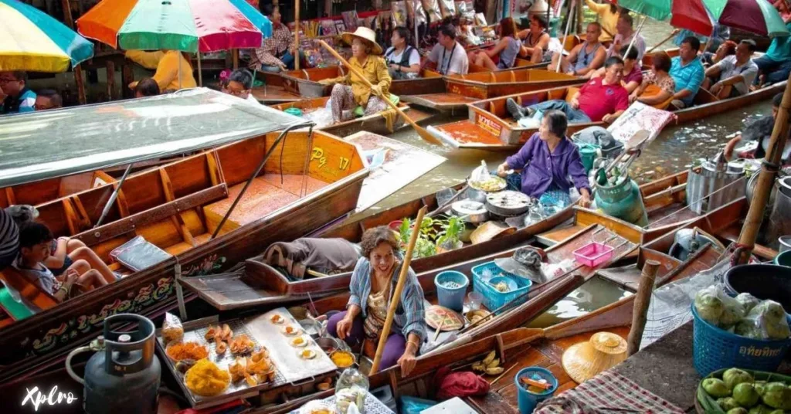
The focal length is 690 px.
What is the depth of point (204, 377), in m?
3.850
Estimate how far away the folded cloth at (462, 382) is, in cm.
425.0
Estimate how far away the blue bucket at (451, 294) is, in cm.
516.8
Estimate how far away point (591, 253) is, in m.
5.863
